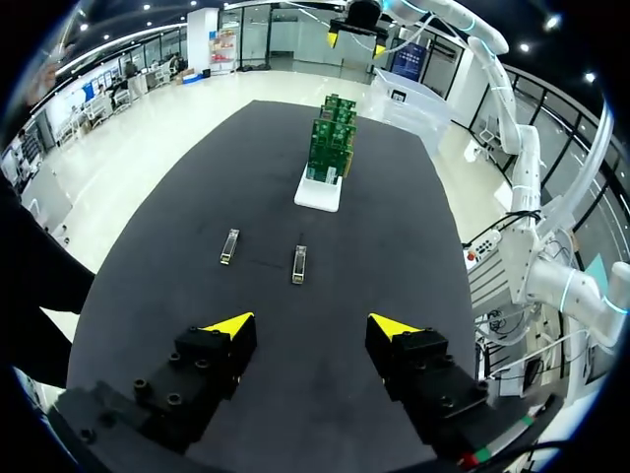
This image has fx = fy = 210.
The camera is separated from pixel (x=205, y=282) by 10.2 inches.
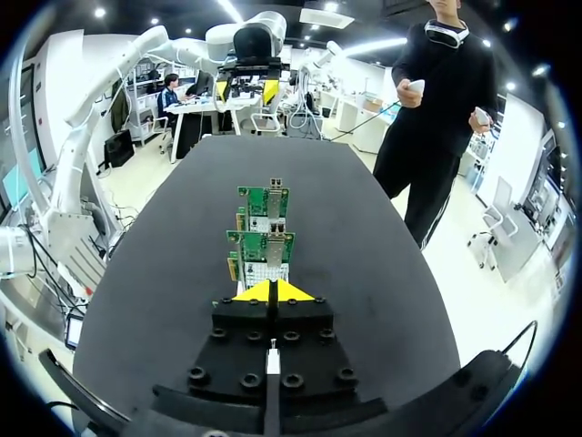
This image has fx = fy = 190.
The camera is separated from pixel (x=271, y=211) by 9.8 inches.
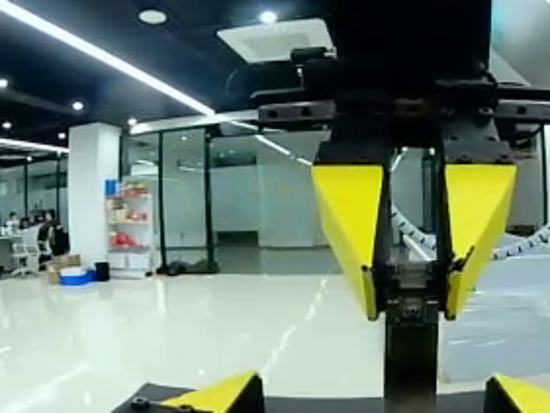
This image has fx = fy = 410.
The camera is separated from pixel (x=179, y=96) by 193.2 inches.
